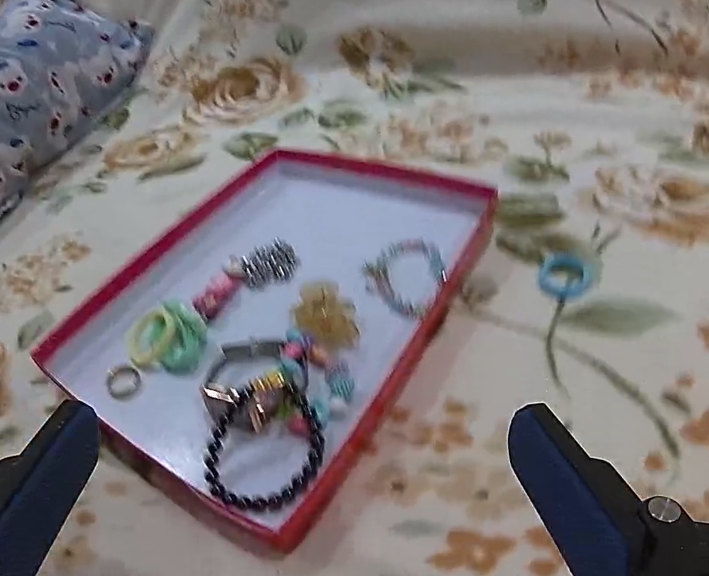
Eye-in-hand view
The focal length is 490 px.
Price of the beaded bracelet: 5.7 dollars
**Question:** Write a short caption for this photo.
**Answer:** Box of accessories on floral fabric

**Question:** Now find how far point (615, 412) is from the watch seen at (243, 394). Use cm.
**Answer:** Best guess: 18.3 cm.

**Question:** Looking at this photo, is point (647, 396) farther from the camera than point (29, 240)?
**Answer:** no

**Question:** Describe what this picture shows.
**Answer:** A shallow box with a red rim holds bracelets, hair ties and other small accessories on a floral-patterned cloth, with a light blue ring lying beside it and two dark gripper fingers at the lower edges.

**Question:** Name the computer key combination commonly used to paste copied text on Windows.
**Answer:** Ctrl+V

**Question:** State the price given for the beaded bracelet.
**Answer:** 5.7 dollars

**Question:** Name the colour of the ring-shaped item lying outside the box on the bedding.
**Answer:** The ring-shaped item outside the box is blue.

